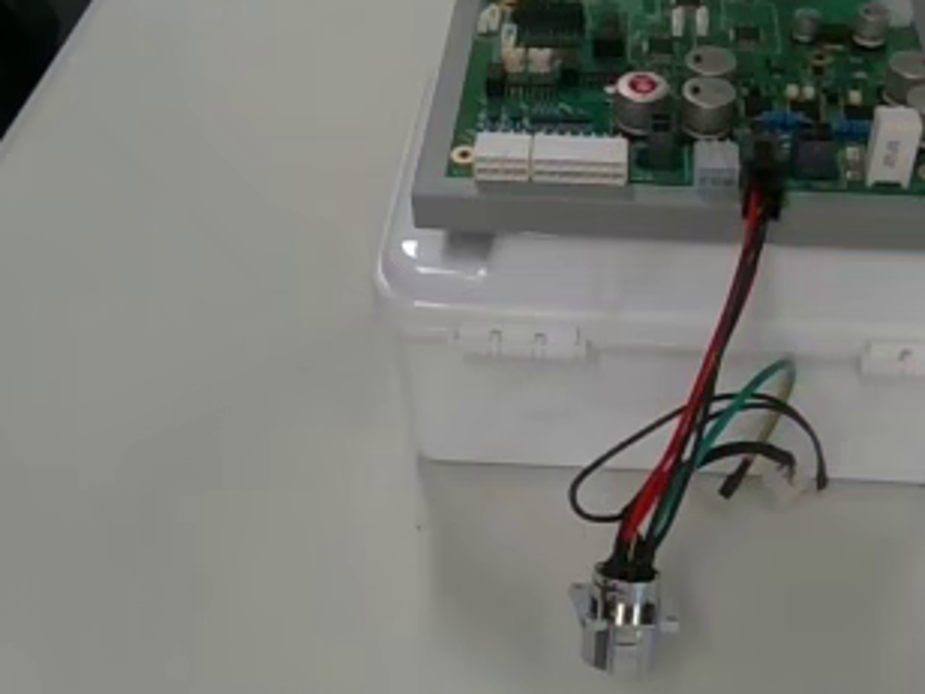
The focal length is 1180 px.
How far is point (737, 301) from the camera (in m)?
0.384
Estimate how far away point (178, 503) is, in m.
0.480
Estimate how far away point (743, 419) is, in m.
0.462
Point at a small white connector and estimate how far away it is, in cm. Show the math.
Location: (548, 160)
Opposite edges: (532, 158), (628, 162)
Apparent size = sqrt((628 - 532)**2 + (162 - 158)**2) = 96 px
True size ~ 3.2 cm
Distance = focal length * true size / apparent size = 1180 * 3.2 / 96 = 39.3 cm
